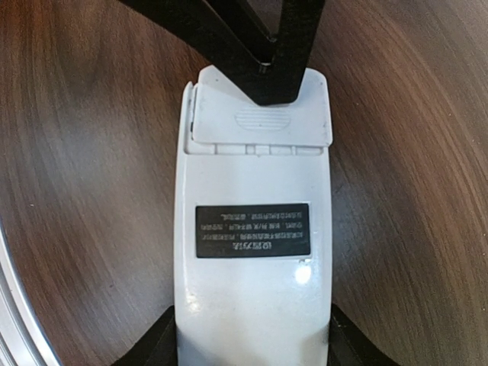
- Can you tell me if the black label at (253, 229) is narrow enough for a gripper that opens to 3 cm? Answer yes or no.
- yes
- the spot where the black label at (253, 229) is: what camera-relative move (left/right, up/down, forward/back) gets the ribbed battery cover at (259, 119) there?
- left: 0.2 cm, then down: 3.6 cm, then back: 0.6 cm
